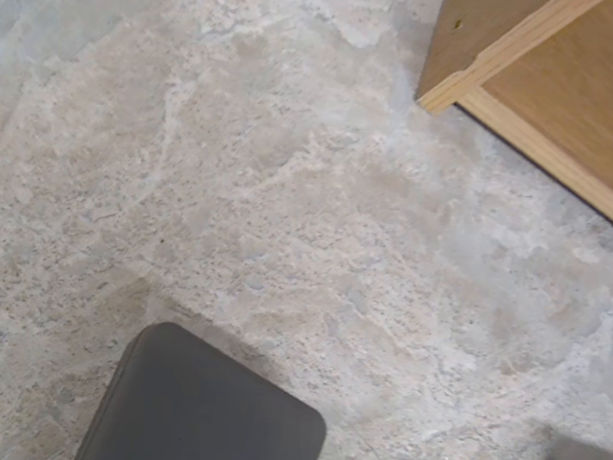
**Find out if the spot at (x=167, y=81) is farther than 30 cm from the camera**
No

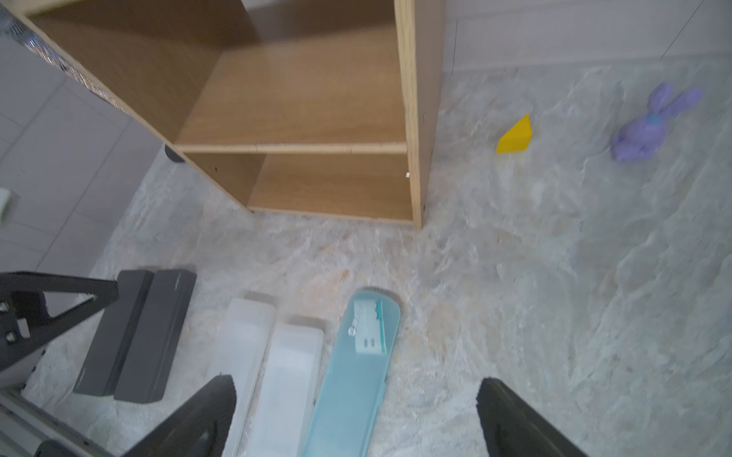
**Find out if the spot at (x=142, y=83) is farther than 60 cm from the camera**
No

